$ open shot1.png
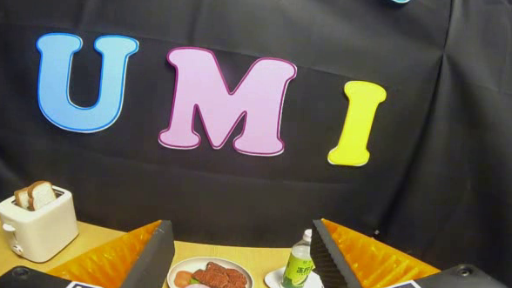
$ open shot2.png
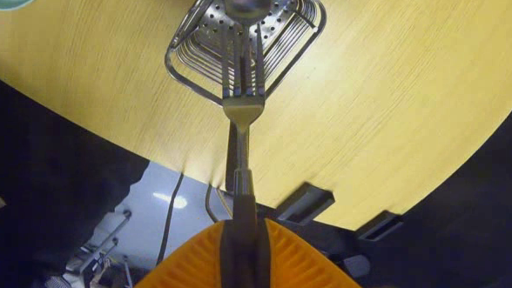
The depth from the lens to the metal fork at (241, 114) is 15.8 cm.
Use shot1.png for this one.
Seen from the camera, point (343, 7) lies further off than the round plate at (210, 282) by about 12.3 cm.
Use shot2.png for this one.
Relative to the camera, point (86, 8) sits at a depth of 23.1 cm.
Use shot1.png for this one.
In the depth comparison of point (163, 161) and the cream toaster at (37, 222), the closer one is the cream toaster at (37, 222).
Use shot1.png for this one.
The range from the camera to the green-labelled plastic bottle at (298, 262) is 56.7 cm.
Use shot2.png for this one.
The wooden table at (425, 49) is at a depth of 25.3 cm.
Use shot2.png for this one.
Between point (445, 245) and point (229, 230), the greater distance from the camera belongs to point (445, 245).
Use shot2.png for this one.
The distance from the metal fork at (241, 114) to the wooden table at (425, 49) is 23.4 cm.
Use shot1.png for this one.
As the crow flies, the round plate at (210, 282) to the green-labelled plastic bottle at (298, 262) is 21.4 cm.
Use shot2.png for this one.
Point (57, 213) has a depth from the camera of 33.9 cm.
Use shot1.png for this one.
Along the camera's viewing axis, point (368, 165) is 86.1 cm out.
